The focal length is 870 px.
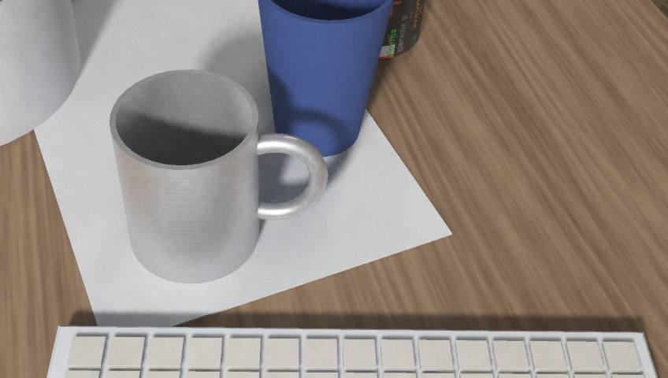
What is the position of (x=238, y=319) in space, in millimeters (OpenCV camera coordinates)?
(-51, 69, 458)

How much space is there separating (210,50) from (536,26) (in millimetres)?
244

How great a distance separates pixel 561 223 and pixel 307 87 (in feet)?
0.563

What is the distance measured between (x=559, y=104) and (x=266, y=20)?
227 millimetres

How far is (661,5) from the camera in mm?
1912

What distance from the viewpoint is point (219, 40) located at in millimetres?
613

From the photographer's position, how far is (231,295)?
46.6cm

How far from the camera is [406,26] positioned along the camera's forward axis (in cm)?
59.0

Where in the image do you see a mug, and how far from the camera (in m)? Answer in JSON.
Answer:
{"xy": [205, 198], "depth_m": 0.422}

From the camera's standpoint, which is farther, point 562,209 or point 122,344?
point 562,209

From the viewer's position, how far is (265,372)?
421 mm

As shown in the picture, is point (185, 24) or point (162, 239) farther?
point (185, 24)

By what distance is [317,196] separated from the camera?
1.523 feet

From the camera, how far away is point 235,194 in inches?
17.03

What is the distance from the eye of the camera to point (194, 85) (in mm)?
457

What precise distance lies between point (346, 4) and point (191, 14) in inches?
6.11

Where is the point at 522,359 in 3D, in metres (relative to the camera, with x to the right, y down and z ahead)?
(0.094, 0.085, 0.432)

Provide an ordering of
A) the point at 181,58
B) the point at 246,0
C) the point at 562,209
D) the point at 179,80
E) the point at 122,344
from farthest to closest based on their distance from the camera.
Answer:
the point at 246,0 → the point at 181,58 → the point at 562,209 → the point at 179,80 → the point at 122,344
